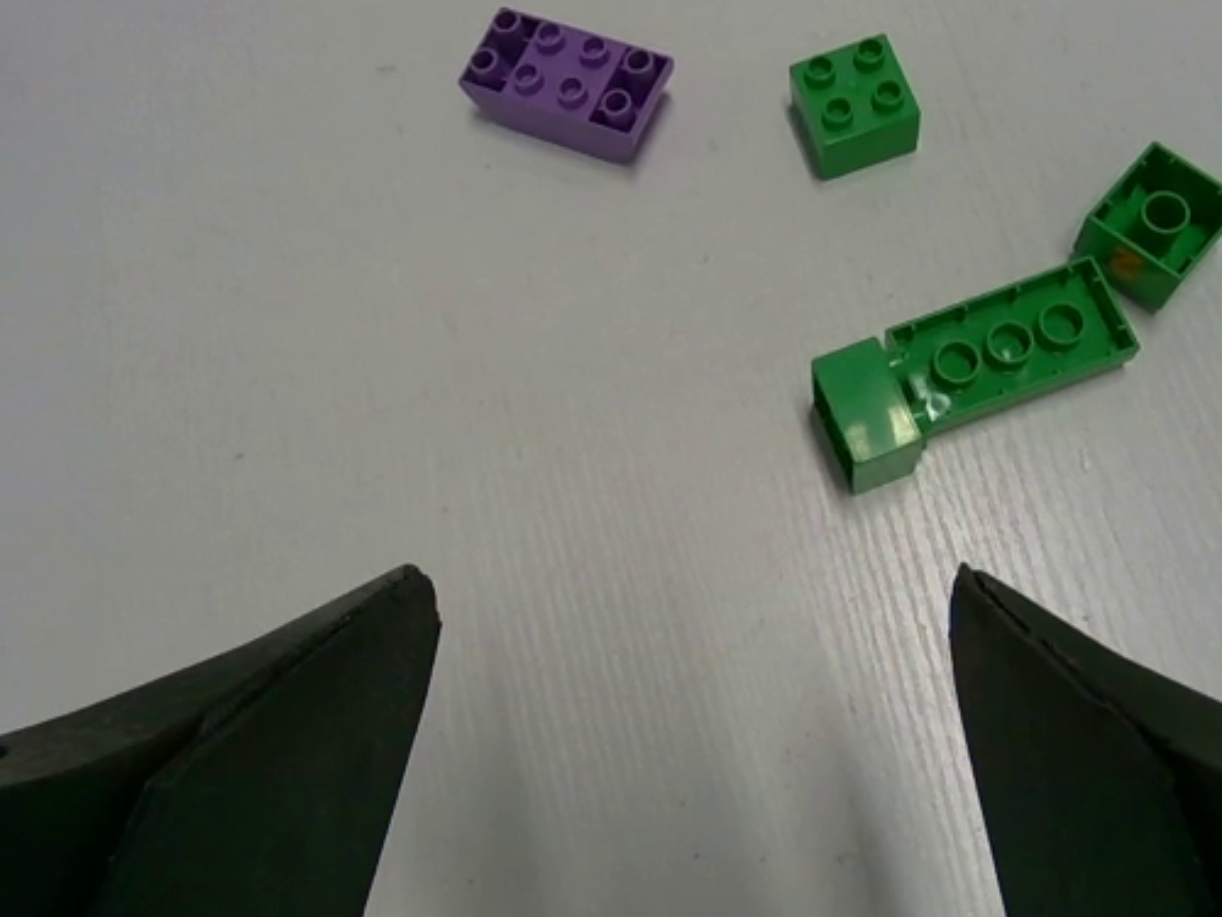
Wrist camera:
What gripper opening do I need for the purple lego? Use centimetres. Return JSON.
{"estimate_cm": 3.6}

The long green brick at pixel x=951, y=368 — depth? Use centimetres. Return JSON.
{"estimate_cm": 27.7}

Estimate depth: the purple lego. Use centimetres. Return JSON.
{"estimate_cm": 30.2}

